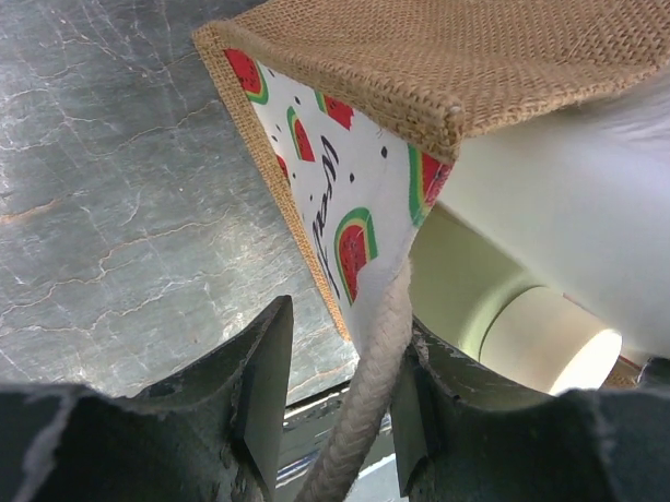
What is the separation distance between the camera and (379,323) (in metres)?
0.099

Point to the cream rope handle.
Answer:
(375, 369)

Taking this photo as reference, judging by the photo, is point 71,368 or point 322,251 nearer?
point 322,251

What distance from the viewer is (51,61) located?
0.167 m

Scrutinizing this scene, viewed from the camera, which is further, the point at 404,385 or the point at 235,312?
the point at 235,312

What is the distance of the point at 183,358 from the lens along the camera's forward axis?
0.255 m

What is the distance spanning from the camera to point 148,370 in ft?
0.811

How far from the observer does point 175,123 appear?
19.8 centimetres

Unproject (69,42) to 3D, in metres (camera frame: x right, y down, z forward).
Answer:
(-0.104, -0.082, 0.167)

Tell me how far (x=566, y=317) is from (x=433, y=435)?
0.379 feet

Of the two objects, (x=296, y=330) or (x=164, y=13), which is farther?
(x=296, y=330)

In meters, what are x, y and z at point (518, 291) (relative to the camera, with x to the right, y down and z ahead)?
(0.076, 0.017, 0.175)

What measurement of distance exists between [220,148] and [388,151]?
0.135m

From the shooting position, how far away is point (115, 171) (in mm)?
195

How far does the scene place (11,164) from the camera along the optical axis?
0.571ft

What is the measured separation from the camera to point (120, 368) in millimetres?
238

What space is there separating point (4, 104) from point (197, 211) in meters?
0.088

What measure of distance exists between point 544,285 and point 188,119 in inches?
6.96
